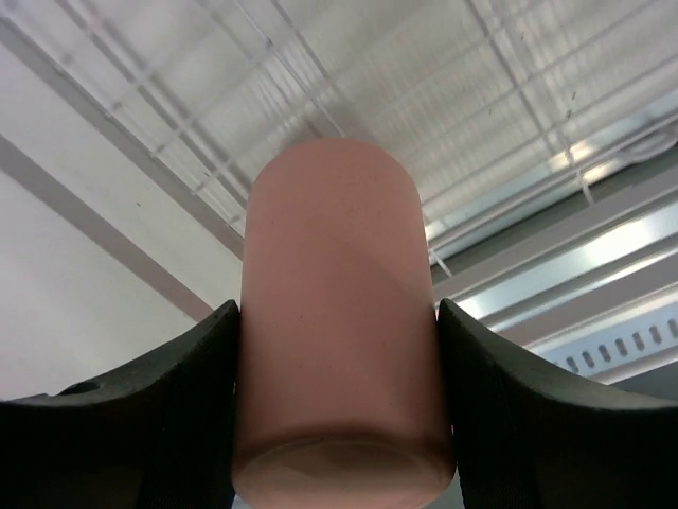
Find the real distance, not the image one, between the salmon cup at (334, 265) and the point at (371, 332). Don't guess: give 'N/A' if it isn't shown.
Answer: 1.0 inches
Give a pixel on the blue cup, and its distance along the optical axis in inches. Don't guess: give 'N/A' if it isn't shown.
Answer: N/A
